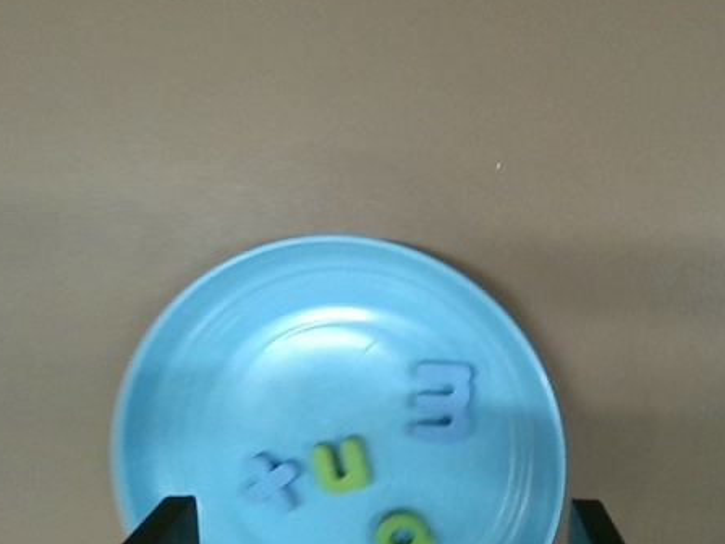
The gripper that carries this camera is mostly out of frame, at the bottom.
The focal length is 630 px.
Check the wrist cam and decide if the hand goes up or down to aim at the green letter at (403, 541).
Down from the camera's view.
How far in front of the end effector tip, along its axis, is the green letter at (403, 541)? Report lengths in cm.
About 12.3 cm.
